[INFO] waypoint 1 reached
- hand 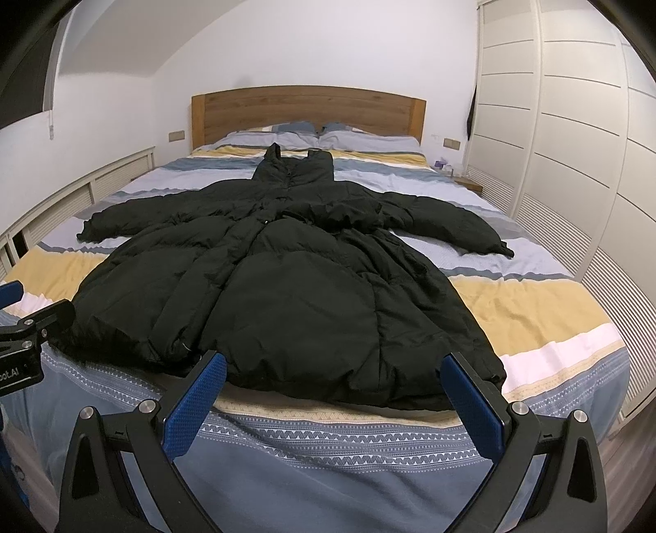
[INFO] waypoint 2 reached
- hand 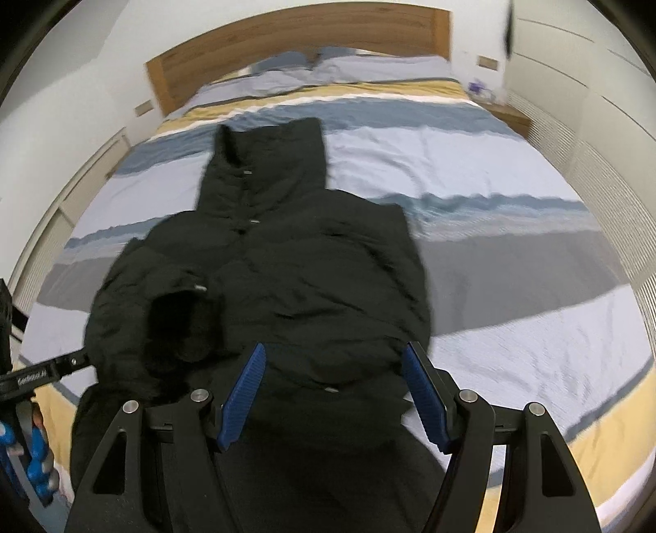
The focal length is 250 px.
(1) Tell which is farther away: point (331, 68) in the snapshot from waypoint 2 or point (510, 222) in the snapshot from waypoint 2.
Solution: point (331, 68) in the snapshot from waypoint 2
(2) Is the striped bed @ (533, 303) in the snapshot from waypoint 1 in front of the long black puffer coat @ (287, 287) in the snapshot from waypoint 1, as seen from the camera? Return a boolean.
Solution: false
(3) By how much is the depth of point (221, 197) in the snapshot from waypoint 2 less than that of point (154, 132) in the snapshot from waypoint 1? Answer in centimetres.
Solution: 112.4
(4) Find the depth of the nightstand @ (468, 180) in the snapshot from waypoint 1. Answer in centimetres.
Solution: 171.9
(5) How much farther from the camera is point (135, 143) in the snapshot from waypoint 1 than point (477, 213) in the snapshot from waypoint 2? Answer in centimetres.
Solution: 96.7
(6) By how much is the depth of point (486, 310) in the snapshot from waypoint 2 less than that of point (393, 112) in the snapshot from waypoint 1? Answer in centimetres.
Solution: 132.0
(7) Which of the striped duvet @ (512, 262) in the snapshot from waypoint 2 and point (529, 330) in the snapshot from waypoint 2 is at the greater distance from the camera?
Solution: striped duvet @ (512, 262) in the snapshot from waypoint 2
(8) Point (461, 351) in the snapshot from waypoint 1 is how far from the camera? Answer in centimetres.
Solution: 25.0
